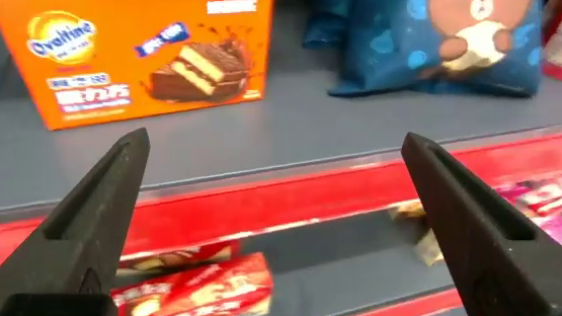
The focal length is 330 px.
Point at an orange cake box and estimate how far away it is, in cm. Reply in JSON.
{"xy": [138, 43], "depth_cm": 22.7}
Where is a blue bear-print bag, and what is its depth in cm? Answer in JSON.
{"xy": [444, 33], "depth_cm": 26.2}
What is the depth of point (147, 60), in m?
0.24
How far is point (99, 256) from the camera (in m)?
0.08
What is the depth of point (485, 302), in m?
0.08
